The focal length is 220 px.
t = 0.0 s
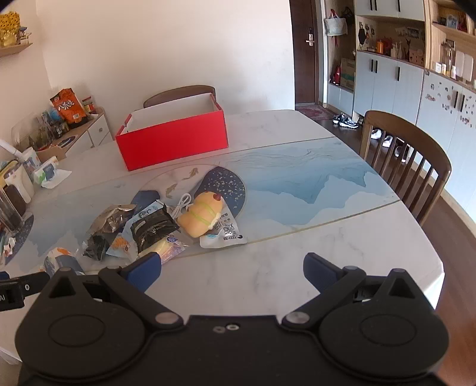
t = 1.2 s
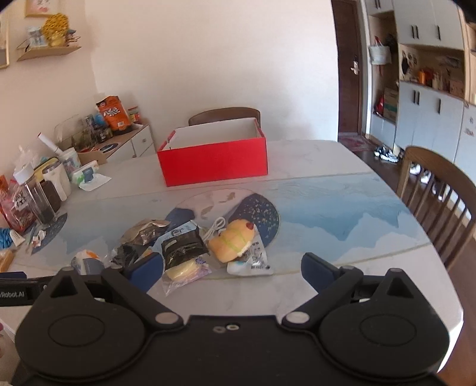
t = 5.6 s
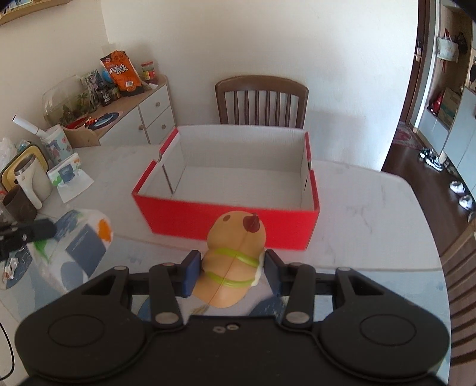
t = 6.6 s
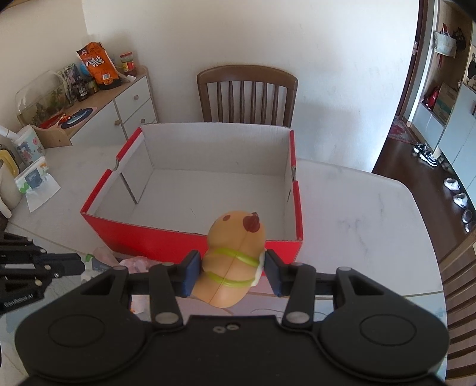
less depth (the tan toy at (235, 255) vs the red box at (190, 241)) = The tan toy
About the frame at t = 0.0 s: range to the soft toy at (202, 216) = 12in
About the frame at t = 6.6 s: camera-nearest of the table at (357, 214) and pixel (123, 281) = Pixel (123, 281)
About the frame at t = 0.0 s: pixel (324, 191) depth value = 16in
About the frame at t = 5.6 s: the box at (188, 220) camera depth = 13in
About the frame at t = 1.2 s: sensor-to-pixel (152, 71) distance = 46in
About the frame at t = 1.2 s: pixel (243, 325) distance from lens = 2in
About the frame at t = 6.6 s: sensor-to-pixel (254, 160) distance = 16in
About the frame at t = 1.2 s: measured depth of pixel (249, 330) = 2in
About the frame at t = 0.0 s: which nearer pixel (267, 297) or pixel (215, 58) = Pixel (267, 297)
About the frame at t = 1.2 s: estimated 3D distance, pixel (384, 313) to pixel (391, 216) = 17in
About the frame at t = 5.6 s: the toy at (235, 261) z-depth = 5in
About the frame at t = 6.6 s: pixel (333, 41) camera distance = 27in
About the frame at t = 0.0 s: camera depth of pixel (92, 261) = 13in
